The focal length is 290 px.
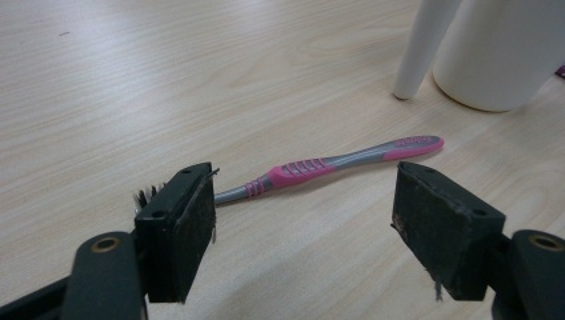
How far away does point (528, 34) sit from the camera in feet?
0.540

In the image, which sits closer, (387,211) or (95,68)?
(387,211)

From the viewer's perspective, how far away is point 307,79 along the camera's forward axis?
22.8 centimetres

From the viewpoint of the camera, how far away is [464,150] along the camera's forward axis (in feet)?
0.605

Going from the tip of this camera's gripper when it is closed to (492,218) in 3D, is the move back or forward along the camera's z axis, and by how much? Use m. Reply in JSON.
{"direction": "back", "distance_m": 0.048}

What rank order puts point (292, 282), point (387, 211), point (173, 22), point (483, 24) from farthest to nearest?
point (173, 22), point (483, 24), point (387, 211), point (292, 282)

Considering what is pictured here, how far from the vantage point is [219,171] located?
0.167 m

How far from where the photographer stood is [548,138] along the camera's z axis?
0.640ft

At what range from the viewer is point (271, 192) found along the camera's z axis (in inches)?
6.30

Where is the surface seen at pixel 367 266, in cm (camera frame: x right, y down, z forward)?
(4.0, 5.0, 13.5)

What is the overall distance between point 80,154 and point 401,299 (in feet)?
0.619

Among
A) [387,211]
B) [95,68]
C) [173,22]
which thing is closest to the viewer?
[387,211]

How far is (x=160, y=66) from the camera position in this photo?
9.07 inches

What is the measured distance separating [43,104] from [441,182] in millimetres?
240

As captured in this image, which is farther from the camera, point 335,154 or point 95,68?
point 95,68

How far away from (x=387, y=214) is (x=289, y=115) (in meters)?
0.091

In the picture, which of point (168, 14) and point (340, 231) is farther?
point (168, 14)

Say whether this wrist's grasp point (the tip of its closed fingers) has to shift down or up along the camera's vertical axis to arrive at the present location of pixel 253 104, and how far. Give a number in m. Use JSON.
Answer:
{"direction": "up", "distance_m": 0.046}

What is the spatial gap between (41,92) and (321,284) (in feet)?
0.740

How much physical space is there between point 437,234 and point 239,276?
8.6cm

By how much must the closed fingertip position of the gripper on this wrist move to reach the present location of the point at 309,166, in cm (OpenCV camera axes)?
(0.5, -0.3, 4.8)

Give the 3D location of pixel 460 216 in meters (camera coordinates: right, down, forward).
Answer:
(0.043, 0.014, 0.069)

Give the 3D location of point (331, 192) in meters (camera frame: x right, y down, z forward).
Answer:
(0.028, 0.018, 0.160)

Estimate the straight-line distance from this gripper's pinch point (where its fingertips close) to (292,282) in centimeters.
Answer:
5.1

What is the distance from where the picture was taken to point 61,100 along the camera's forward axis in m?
0.198

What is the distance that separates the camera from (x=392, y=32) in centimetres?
28.4

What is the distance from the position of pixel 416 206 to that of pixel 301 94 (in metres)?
0.146
